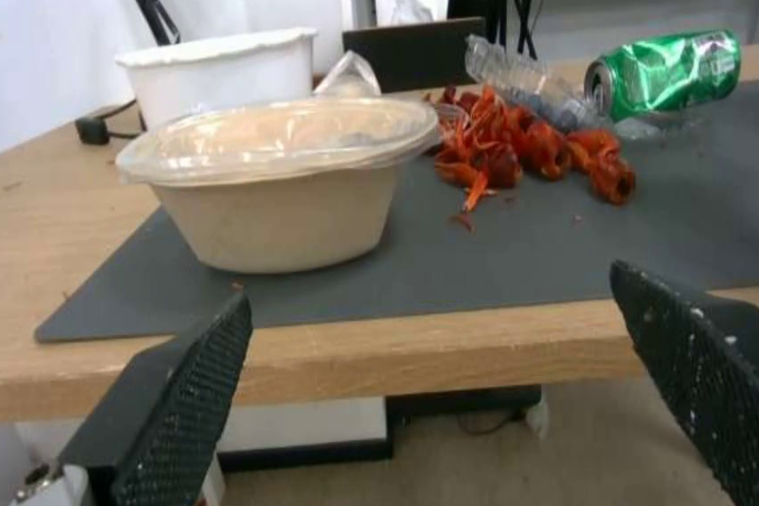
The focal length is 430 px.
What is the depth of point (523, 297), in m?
0.247
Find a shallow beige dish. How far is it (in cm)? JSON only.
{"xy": [281, 186], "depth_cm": 23.8}
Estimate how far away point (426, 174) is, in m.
0.406
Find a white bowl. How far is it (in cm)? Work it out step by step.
Pixel: (192, 77)
Edges: (134, 91), (311, 55)
Apparent span = √((311 − 134)² + (91 − 55)²) = 181 px
True span ≈ 19.0 cm
Depth = focal length × true span ÷ apparent span = 430 × 19.0 ÷ 181 = 45.1 cm
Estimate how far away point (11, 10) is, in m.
0.762
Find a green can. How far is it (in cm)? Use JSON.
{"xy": [672, 73], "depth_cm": 43.8}
